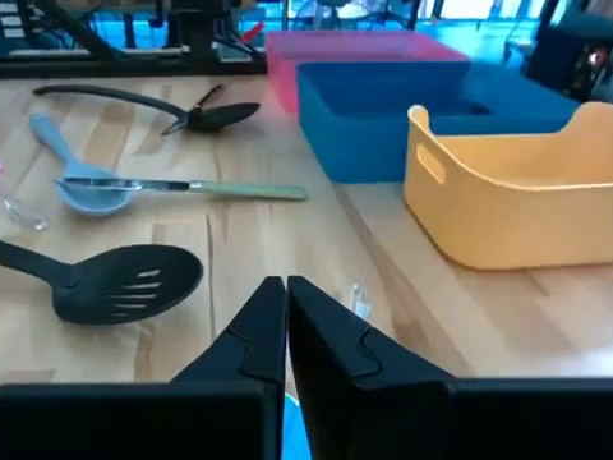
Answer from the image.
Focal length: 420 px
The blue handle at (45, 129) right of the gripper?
no
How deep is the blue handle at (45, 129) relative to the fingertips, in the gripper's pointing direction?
37.6cm
